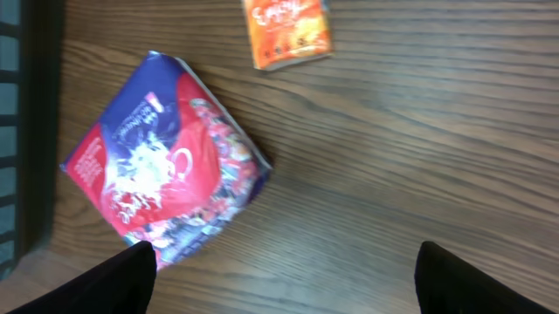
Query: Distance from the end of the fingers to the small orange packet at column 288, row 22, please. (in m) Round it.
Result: Roughly 0.15 meters.
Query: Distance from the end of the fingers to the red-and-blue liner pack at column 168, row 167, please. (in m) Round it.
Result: Roughly 0.13 meters.
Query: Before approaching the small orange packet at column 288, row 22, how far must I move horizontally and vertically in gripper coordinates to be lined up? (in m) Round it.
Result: 0.01 meters right / 0.07 meters up.
